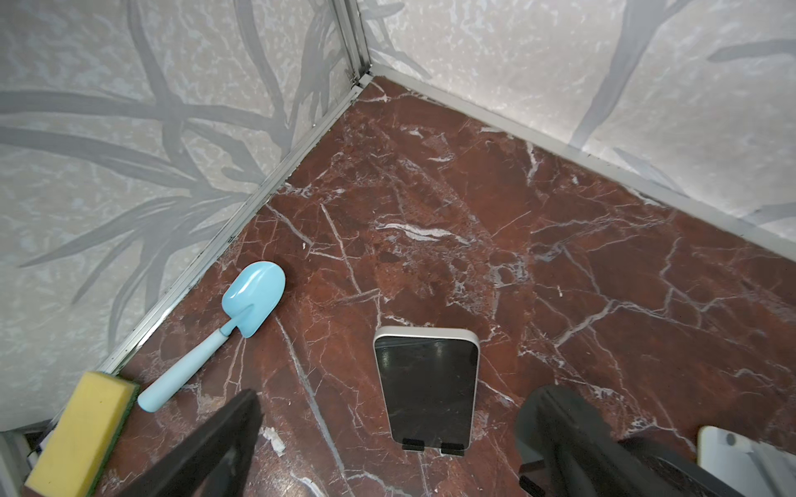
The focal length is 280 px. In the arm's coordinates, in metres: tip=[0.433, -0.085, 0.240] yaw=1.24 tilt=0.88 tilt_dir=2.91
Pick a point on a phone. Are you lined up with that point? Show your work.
Phone: at (427, 359)
Where the gripper would land if lowered straight down: (414, 390)
Error right in the picture ≈ 0.012 m
Error up in the picture ≈ 0.019 m
Picture right, in the arm's axes = (cos(yaw), sin(yaw)) = (cos(1.24), sin(1.24)) = (0.325, 0.946)
Picture up, in the arm's axes = (-sin(yaw), cos(yaw)) = (-0.946, 0.325)
Move = error right · picture right + error up · picture up = 0.012 · (0.325, 0.946) + 0.019 · (-0.946, 0.325) = (-0.014, 0.018) m
New position = tip + move = (0.433, -0.085) + (-0.014, 0.018) = (0.419, -0.067) m
Length of the move = √((-0.014)² + 0.018²) = 0.023 m
Lined up (within 0.02 m)? 0.023 ≥ 0.02, so no
